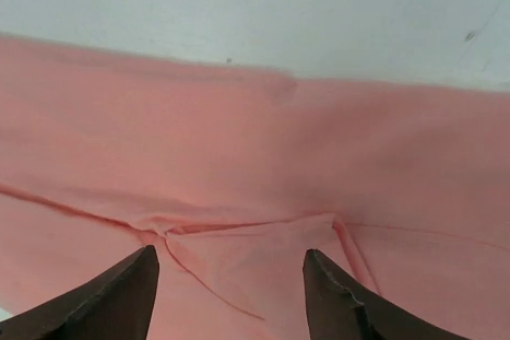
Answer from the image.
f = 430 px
Query: can u tell if the cloth @ (52, 160) is left or right of gripper
Result: left
Query: How far is the cloth @ (52, 160) beyond where the jaws currently end, along the gripper axis? Measure in centimeters.
Result: 14.5 centimeters
